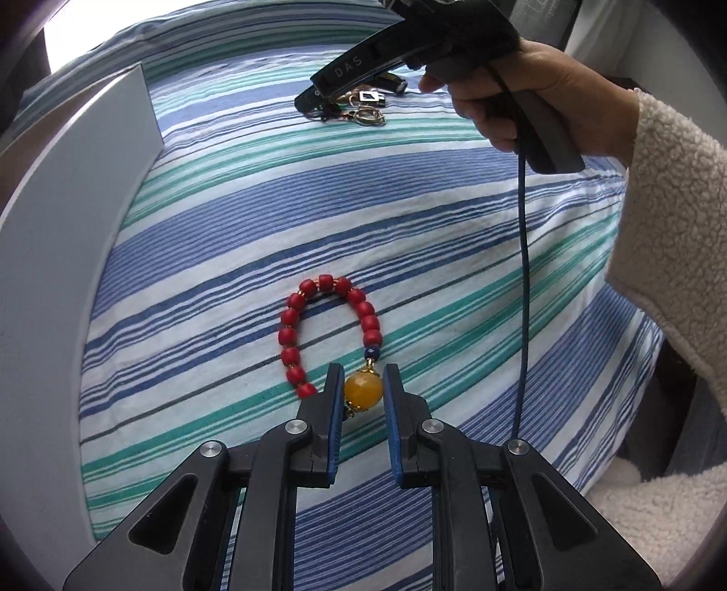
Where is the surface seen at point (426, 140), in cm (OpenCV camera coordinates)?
(6.6, -16.2, 24.5)

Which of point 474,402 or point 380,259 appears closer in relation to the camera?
point 474,402

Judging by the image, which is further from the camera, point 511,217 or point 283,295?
point 511,217

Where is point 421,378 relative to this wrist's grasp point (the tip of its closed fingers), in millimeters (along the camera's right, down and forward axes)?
(33, 7, 14)

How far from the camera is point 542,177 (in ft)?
0.86

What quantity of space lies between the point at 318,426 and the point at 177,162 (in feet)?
0.81

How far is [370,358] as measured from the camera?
14.2cm

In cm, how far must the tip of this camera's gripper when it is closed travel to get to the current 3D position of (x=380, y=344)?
2.2

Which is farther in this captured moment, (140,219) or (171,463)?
(140,219)

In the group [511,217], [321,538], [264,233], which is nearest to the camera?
[321,538]

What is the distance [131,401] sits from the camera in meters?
0.11

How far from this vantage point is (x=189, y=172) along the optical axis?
0.18m

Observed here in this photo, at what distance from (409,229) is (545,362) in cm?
13.3

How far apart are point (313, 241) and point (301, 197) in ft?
0.13

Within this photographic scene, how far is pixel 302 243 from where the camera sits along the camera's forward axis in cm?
16.9

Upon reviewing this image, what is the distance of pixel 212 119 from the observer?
0.22 metres

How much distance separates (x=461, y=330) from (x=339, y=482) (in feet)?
0.36

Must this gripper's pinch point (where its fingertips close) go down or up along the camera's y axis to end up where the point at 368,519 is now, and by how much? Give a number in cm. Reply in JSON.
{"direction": "down", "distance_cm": 7.4}

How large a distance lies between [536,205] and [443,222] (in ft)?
0.42

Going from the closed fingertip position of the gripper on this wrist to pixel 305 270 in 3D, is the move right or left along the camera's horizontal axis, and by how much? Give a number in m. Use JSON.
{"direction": "left", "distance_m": 0.032}

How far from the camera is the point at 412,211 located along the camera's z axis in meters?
0.20

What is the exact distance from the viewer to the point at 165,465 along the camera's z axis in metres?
0.10

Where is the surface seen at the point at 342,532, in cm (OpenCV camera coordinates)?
(-0.9, 11.4, 10.4)

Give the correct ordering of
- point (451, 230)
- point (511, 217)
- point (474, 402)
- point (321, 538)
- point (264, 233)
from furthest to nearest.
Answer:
point (511, 217) > point (451, 230) > point (264, 233) > point (474, 402) > point (321, 538)

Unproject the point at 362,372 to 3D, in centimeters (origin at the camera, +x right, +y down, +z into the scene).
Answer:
(0.1, 3.1, 12.2)

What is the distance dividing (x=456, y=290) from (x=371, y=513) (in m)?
0.14

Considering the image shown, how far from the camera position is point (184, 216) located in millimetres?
166
